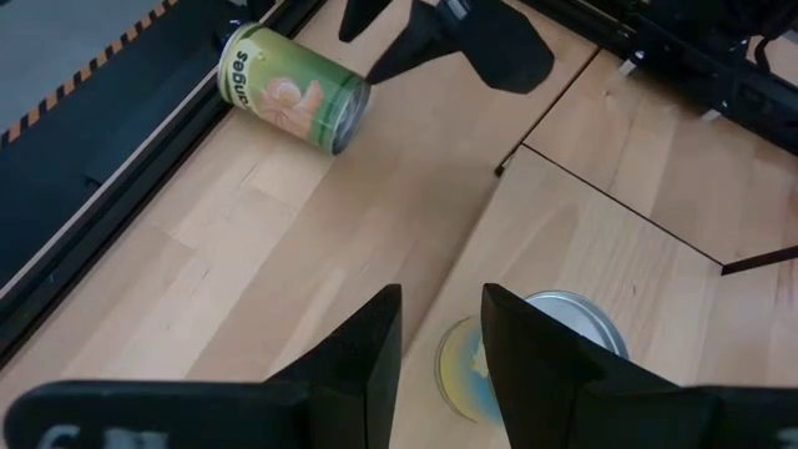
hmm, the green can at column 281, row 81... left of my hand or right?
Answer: left
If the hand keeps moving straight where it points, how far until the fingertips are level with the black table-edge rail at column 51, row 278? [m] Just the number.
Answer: 0.145
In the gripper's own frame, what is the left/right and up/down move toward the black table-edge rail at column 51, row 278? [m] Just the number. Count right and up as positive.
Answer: [-0.249, -0.069]
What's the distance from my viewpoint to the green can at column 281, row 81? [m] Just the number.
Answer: 0.296
